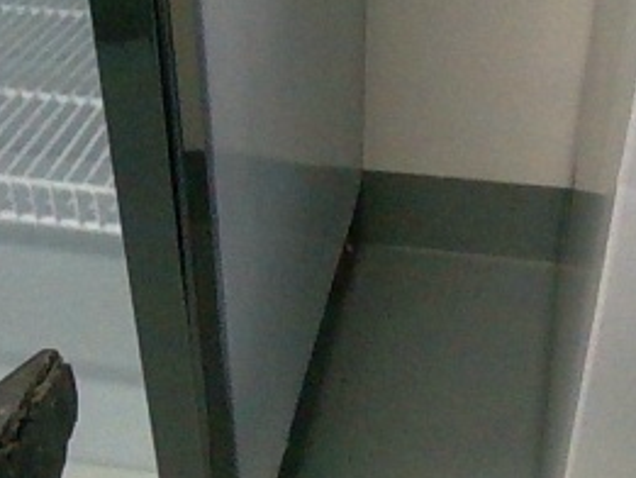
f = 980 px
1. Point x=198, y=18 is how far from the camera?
0.443 m
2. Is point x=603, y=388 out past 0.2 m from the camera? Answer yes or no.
yes
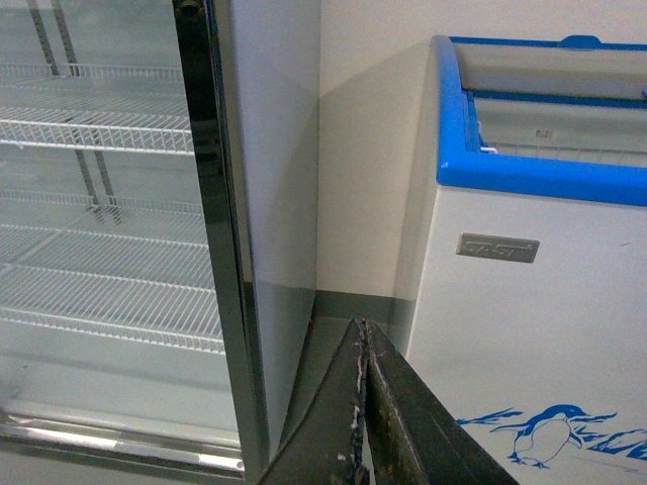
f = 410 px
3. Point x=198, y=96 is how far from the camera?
0.361 m
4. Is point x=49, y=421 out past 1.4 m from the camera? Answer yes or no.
no
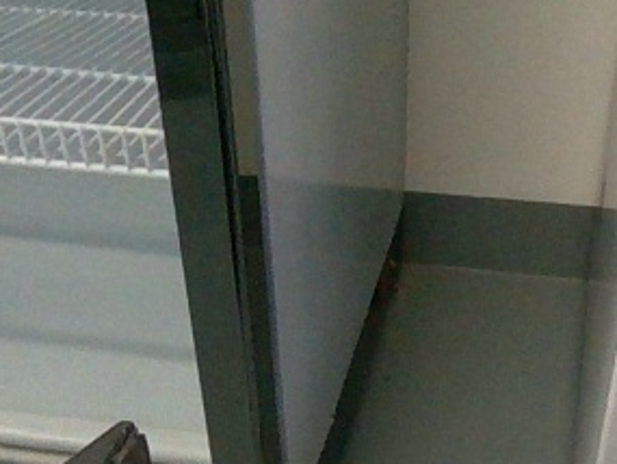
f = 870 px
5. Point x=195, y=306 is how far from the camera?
0.500 m
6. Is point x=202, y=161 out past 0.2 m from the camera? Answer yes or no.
yes
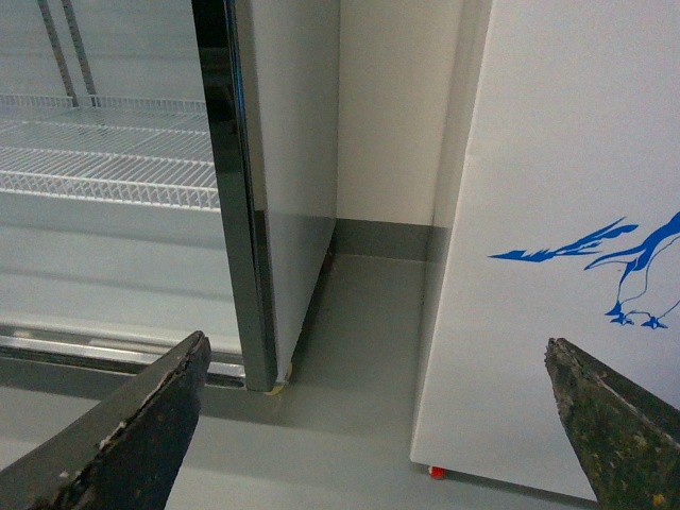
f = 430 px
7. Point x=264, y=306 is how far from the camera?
0.545 m
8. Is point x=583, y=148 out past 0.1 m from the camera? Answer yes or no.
yes
